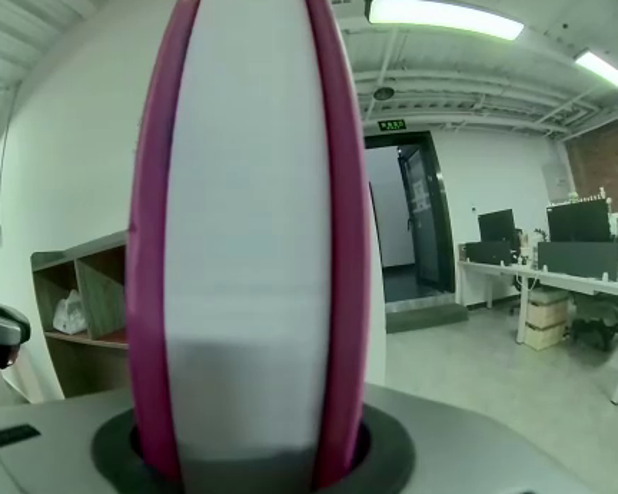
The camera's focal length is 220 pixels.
The book near <249, 179> is at a depth of 5.4 centimeters.
Depth comparison of the point at <311, 415> and the point at <128, 165>: the farther is the point at <128, 165>.
The range from the camera to the point at <412, 291> is 339.7 centimeters.
In this image, the depth of the point at <381, 218> is roughly 346.7 centimeters.
Seen from the camera, the point at <322, 393> lies at a depth of 5.5 centimeters.
